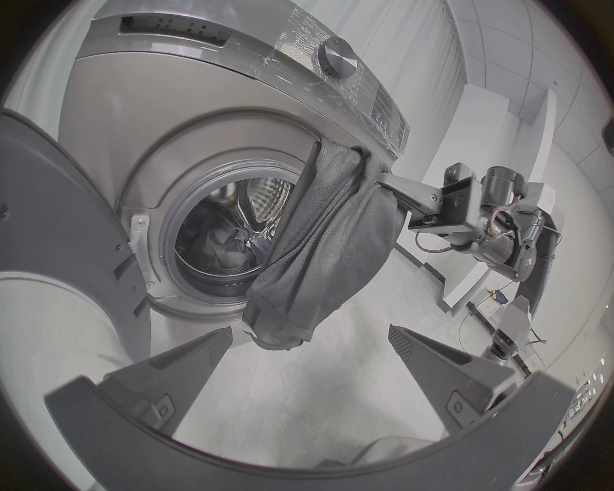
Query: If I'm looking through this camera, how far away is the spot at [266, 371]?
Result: Approx. 50.6 centimeters
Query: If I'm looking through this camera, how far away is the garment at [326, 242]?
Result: Approx. 15.7 centimeters
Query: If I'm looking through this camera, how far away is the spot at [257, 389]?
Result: Approx. 44.0 centimeters
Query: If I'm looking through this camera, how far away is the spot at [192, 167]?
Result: Approx. 16.4 centimeters
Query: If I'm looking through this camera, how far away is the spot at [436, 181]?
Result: Approx. 181.4 centimeters
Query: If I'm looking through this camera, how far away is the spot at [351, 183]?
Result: Approx. 14.7 centimeters
